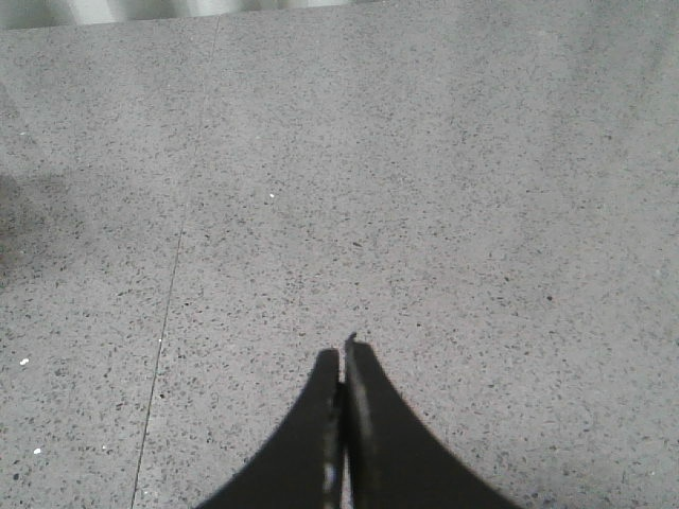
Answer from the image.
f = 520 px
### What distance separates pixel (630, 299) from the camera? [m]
approx. 0.33m

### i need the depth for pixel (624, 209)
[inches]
approx. 15in

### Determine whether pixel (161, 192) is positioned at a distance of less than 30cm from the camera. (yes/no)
no

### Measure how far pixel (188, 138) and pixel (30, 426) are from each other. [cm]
approx. 25cm

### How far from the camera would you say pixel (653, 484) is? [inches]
approx. 10in

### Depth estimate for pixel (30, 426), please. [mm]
approx. 285mm

